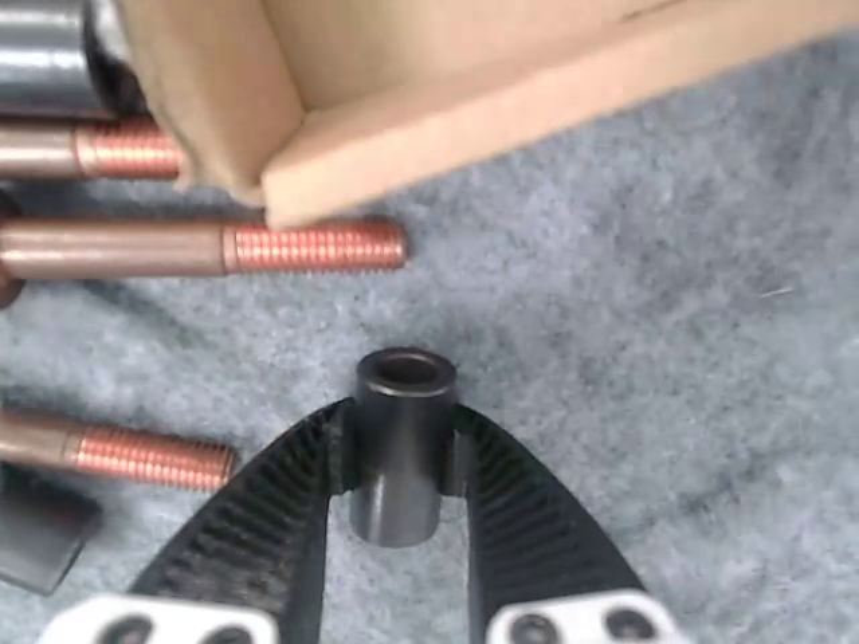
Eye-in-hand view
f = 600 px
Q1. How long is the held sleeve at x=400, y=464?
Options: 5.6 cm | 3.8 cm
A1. 3.8 cm

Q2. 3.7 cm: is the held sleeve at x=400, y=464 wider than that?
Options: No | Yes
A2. No

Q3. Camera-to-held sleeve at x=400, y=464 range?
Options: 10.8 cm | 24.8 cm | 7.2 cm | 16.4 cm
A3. 10.8 cm

